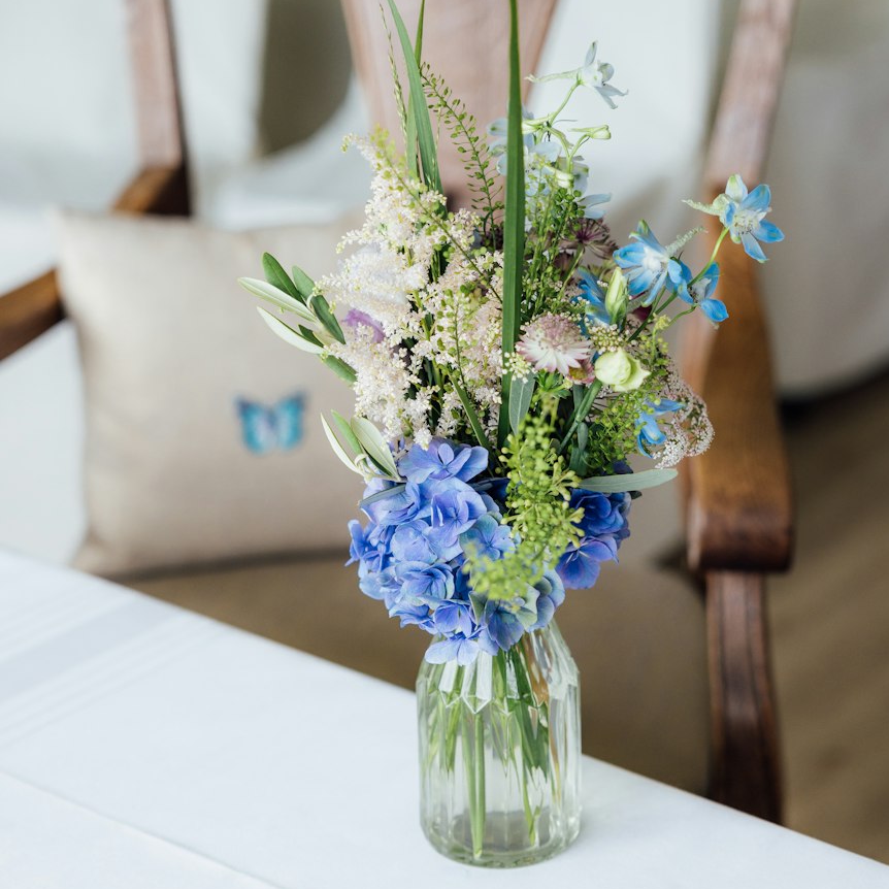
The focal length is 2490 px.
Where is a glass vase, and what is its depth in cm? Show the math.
Pixel: (500, 751)
Endpoints: (488, 865), (524, 633)
Apparent size = sqrt((524 - 488)^2 + (865 - 633)^2) = 235 px
True size ≈ 10.8 cm
Depth = focal length * true size / apparent size = 2490 * 10.8 / 235 = 114.4 cm
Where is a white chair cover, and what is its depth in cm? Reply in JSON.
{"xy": [885, 4], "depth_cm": 284.0}
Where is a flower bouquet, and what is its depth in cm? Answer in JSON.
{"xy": [498, 418], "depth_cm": 111.7}
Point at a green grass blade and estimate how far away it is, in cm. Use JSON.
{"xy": [513, 150], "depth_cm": 105.7}
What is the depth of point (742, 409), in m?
1.451
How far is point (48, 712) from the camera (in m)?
1.273
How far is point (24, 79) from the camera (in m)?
2.255
